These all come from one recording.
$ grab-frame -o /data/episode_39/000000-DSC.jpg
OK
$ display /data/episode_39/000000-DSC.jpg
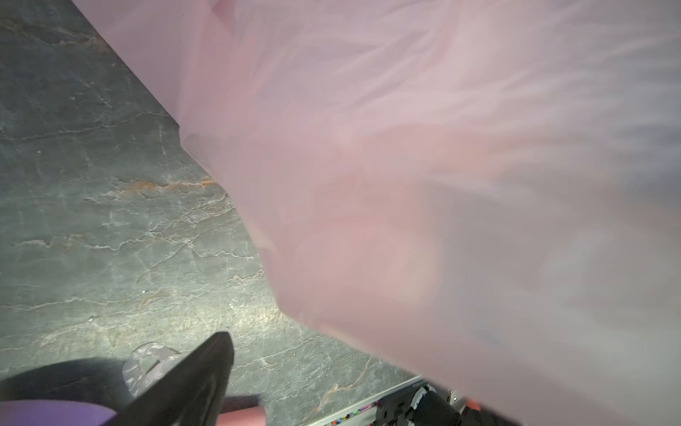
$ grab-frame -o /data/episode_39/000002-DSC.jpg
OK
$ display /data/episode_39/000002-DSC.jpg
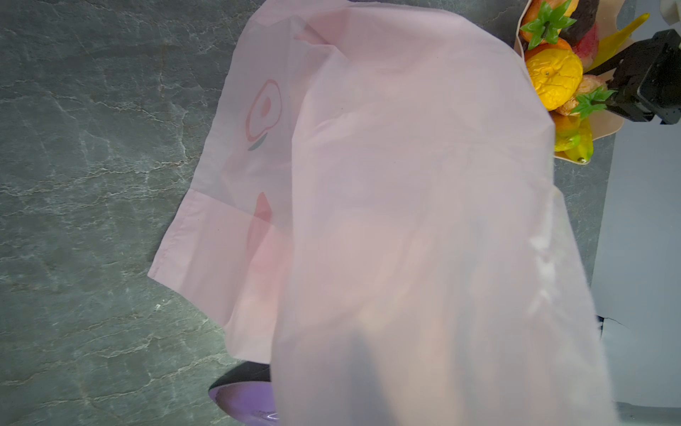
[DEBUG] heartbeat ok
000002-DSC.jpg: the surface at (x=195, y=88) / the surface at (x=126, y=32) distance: 6.0cm.
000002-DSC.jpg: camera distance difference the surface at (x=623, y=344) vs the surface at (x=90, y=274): 33.8cm.
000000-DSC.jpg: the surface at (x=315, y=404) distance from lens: 30.3cm.
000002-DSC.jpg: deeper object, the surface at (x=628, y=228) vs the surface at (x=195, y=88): The surface at (x=628, y=228).
